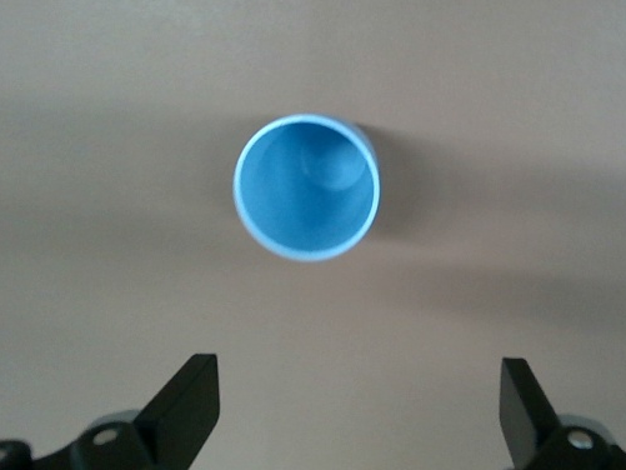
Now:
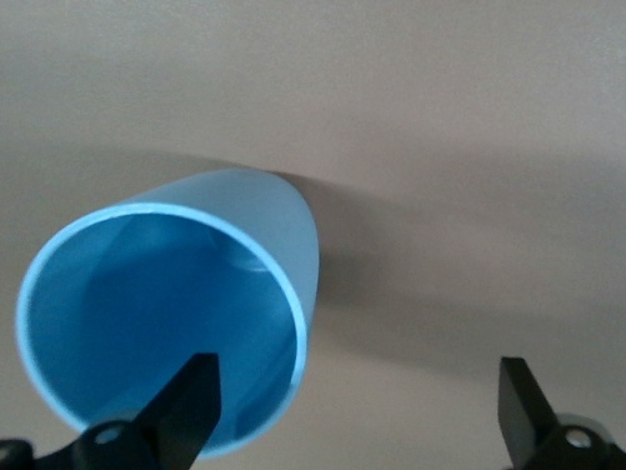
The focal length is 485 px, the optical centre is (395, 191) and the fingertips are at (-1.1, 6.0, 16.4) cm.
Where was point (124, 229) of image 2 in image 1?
[269, 149]
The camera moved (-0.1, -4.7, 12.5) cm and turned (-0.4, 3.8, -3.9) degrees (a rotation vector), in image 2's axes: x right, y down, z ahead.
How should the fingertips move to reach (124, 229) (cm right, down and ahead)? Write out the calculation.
In image 1: (269, 149)
Lens distortion: small
With the camera's turn undone = (269, 149) rotated by (0.4, -3.8, 3.9) degrees = (237, 135)
Shift in x = 237 − 124 = 113 px
Pixels from centre = 237 − 395 = -158 px
Depth = (focal length × move right − pixels from centre × move ahead) / shift = (485 × (-0.1) − (-158) × 12.5) / 113 = (-48.5 − (-1975)) / 113 = 1926.5 / 113 = 17.0 cm
Right of the camera = (x − centre x) × depth / focal length = (124 − 395) × 17.0 / 485 = -9.5 cm
Down from the camera = (y − centre y) × depth / focal length = (229 − 191) × 17.0 / 485 = 1.3 cm
Offset = (right, down, depth) − fingertips = (-9.5, 1.3, 17.0) − (-1.1, 6.0, 16.4) = (-8.4, -4.7, 0.6) cm
Between the fingers? no
